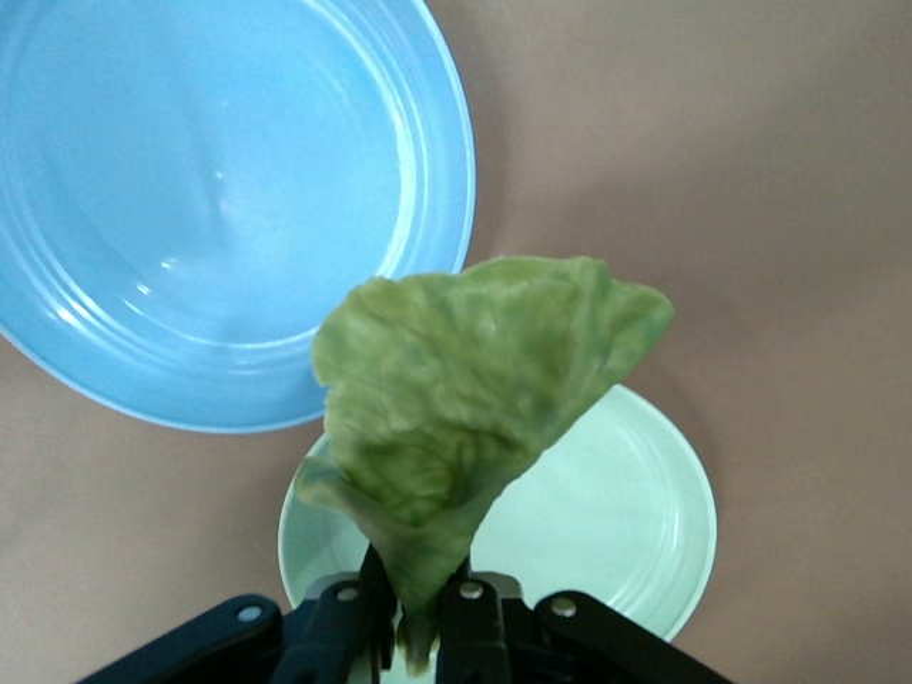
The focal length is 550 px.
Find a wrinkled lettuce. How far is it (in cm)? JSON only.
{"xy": [470, 399], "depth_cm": 12.1}
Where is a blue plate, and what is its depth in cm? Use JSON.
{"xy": [215, 200], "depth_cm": 21.7}
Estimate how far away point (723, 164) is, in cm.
21.7
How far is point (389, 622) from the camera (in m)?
0.13
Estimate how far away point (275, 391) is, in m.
0.23
